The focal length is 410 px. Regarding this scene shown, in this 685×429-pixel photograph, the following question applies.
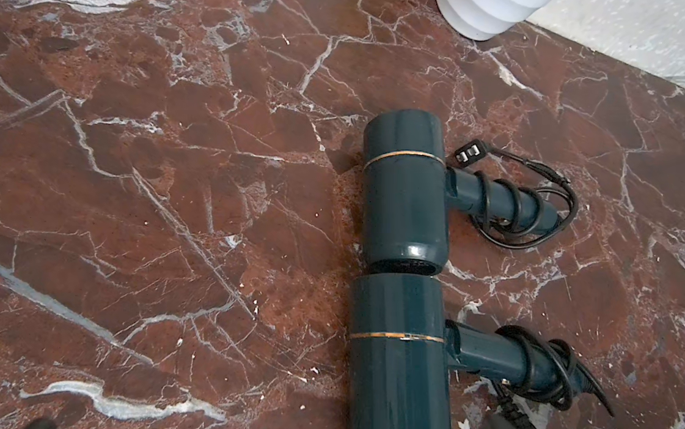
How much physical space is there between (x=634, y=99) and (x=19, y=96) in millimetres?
730

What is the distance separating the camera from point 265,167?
341 mm

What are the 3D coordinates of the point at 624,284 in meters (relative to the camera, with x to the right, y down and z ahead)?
(0.290, 0.068, 0.496)

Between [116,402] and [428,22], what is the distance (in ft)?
1.560

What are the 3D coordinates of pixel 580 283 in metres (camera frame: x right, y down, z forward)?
(0.234, 0.064, 0.467)

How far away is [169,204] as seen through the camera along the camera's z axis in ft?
0.963

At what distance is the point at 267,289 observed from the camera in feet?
1.015

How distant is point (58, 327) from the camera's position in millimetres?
236

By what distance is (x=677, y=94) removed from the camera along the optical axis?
692 mm

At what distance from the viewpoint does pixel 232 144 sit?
13.15 inches

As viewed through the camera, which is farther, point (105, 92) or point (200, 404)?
point (105, 92)

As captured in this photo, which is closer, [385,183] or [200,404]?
[200,404]

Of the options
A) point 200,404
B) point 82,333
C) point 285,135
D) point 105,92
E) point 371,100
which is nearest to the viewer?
point 82,333

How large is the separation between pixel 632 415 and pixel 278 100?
427mm

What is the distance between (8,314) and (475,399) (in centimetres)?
35.3

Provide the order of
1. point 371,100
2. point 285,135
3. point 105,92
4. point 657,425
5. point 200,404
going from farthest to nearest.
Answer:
point 657,425 > point 371,100 > point 285,135 > point 105,92 > point 200,404

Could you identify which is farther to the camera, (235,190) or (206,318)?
(235,190)

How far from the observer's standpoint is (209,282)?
290 millimetres

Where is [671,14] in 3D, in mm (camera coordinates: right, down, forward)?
(431, -252, 632)

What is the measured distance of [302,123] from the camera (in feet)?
1.222

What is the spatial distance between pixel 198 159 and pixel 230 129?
4.0 cm

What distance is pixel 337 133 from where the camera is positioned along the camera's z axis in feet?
1.273

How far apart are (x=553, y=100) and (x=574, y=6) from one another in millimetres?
154
